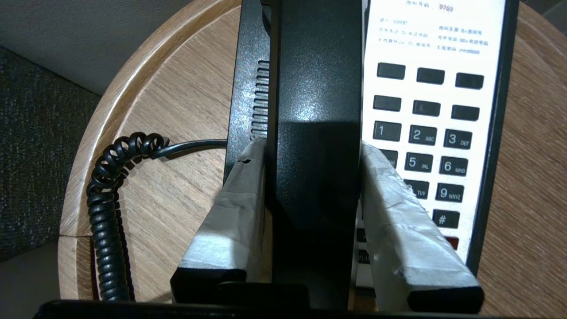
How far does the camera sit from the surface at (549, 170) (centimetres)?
22.5 centimetres
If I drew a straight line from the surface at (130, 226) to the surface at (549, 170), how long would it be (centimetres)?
31.8 centimetres
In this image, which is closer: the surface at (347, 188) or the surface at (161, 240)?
the surface at (347, 188)
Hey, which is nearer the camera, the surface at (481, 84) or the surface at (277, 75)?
the surface at (277, 75)
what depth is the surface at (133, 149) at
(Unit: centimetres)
19.3 centimetres
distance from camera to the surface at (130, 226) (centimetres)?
20.1 centimetres
